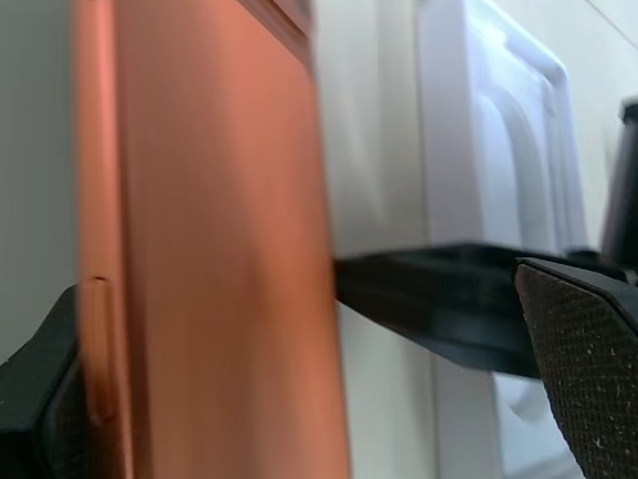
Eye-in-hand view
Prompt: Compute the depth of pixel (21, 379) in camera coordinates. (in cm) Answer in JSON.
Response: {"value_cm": 6.2}

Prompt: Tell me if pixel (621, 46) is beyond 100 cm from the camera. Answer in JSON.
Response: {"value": false}

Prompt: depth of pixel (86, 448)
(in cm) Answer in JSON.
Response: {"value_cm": 6.4}

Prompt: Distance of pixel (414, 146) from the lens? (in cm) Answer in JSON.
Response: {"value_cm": 19.8}

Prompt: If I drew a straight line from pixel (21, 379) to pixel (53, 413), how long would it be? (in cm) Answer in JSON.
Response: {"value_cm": 0.7}

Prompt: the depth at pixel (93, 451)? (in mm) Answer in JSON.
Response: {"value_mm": 64}

